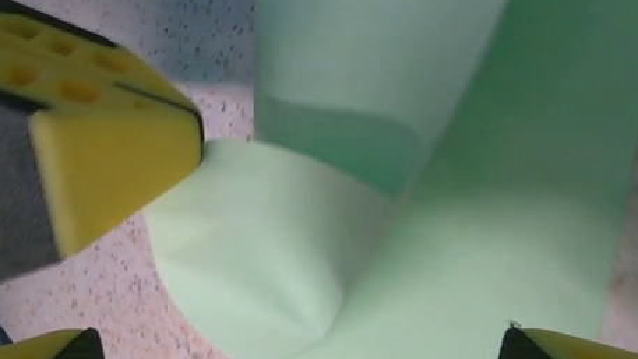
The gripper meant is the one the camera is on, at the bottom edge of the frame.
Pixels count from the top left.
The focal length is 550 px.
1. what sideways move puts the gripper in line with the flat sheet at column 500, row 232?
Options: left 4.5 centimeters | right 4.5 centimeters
right 4.5 centimeters
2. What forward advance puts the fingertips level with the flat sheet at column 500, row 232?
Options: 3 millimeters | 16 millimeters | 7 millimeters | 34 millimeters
34 millimeters
